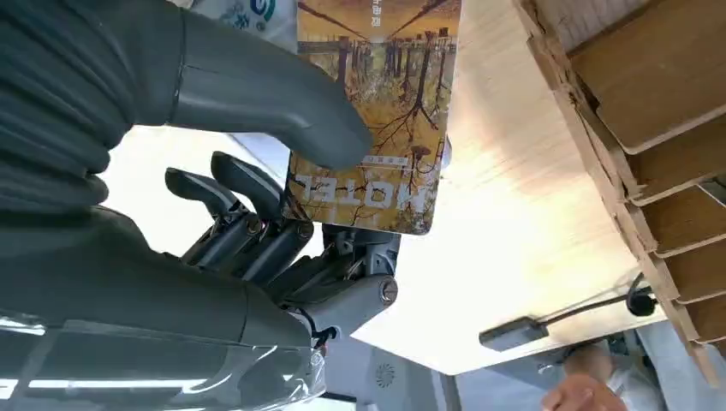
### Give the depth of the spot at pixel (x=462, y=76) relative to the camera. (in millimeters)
The estimated depth of the spot at pixel (x=462, y=76) from the camera is 188 millimeters.

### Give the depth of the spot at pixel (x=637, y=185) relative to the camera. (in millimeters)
The estimated depth of the spot at pixel (x=637, y=185) from the camera is 123 millimeters.

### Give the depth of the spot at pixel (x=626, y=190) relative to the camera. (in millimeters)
The estimated depth of the spot at pixel (x=626, y=190) from the camera is 127 millimeters.

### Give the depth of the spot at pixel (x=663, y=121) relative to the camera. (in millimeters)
The estimated depth of the spot at pixel (x=663, y=121) from the camera is 110 millimeters.

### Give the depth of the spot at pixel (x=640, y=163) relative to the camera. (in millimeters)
The estimated depth of the spot at pixel (x=640, y=163) from the camera is 126 millimeters.

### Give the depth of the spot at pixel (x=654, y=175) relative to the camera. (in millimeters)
The estimated depth of the spot at pixel (x=654, y=175) from the camera is 122 millimeters.

